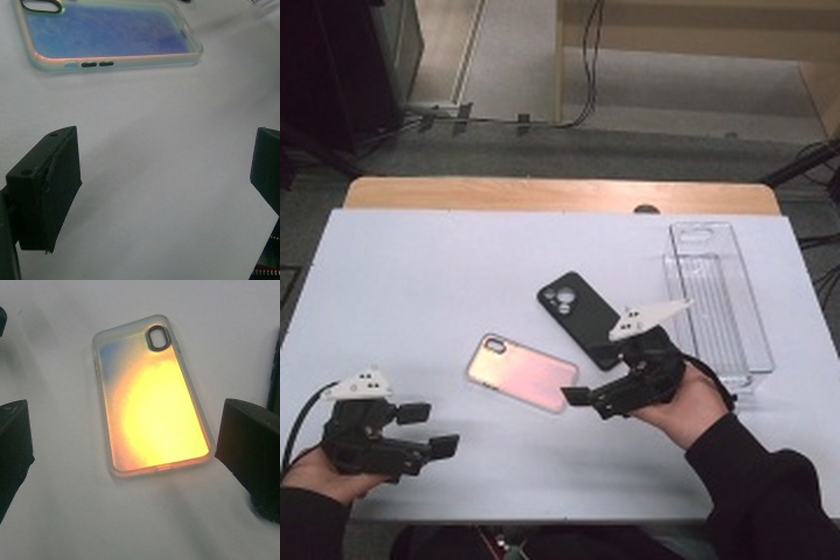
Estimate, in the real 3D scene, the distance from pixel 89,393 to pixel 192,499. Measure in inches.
About 4.7 in.
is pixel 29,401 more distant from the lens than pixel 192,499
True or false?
True.
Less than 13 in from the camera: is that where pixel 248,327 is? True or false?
True.
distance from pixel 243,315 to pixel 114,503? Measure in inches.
About 7.8 in.
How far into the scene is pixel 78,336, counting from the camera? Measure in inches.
About 10.2 in.
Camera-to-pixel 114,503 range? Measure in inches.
About 6.8 in.
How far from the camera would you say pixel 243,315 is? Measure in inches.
About 9.5 in.
